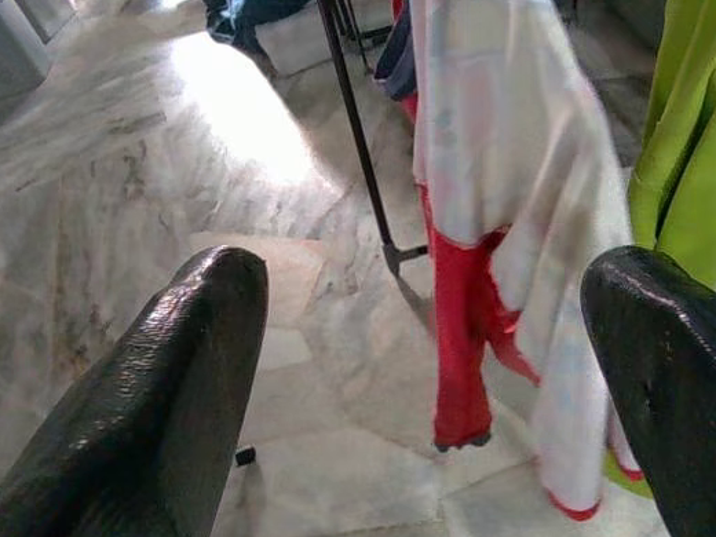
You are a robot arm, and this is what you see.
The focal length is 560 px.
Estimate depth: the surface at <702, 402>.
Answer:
about 6.4 centimetres
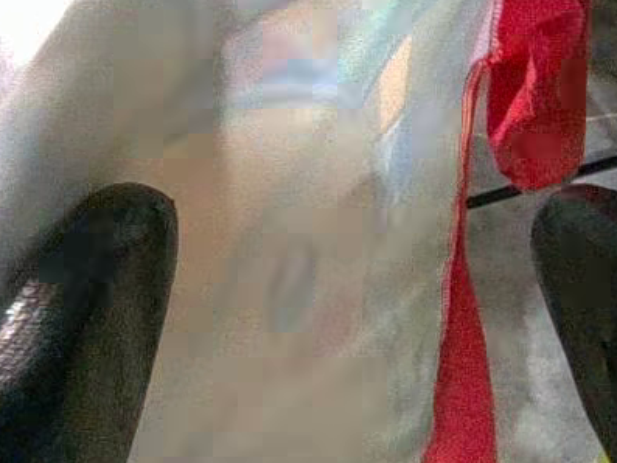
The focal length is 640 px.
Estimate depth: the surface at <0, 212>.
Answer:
about 7.4 centimetres
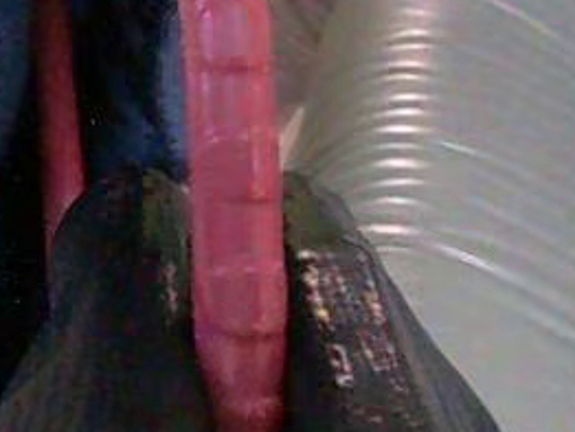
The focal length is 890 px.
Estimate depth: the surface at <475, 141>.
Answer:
about 62.1 centimetres
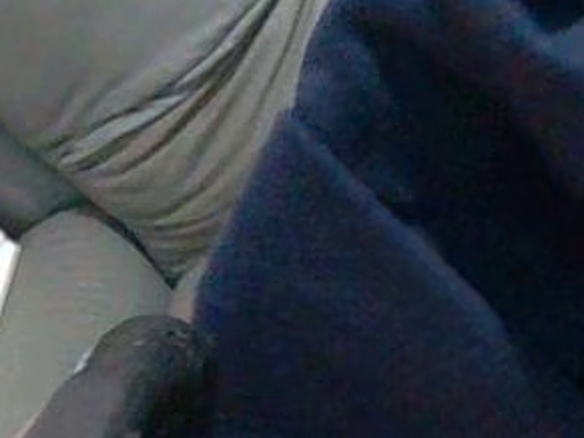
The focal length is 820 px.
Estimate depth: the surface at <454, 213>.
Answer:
about 11.5 centimetres
